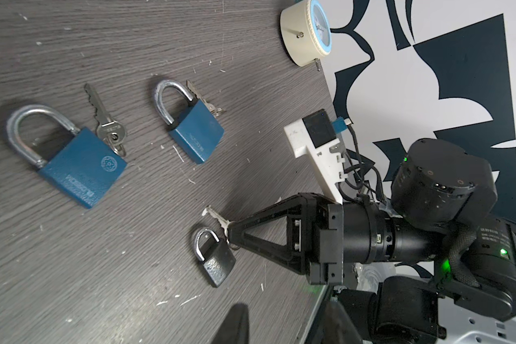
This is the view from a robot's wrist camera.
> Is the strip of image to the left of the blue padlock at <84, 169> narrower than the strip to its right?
yes
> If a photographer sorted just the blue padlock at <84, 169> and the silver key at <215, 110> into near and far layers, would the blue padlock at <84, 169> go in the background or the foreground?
the foreground
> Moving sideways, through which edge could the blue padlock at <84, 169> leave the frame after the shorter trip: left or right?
left
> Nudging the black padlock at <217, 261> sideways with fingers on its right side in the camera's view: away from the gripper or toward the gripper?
away from the gripper
